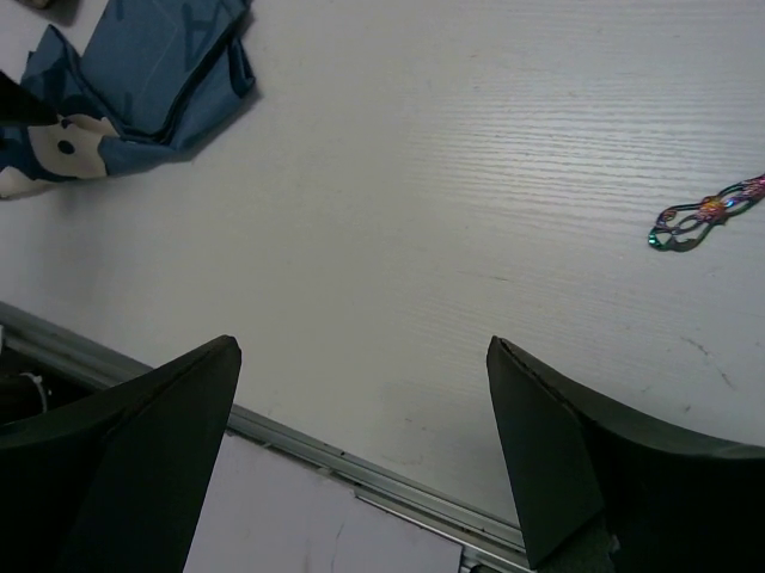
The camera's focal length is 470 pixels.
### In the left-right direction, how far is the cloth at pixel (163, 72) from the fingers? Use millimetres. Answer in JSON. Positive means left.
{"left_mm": 203}

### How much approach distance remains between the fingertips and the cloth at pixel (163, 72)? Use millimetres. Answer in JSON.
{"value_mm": 353}

